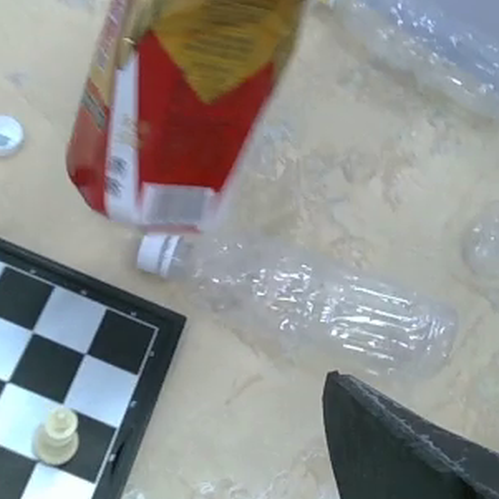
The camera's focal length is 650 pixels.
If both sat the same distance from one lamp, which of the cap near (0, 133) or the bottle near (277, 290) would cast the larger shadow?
the bottle

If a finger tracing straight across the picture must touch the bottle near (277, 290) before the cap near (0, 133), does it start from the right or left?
right

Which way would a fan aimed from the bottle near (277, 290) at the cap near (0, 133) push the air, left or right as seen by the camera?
left

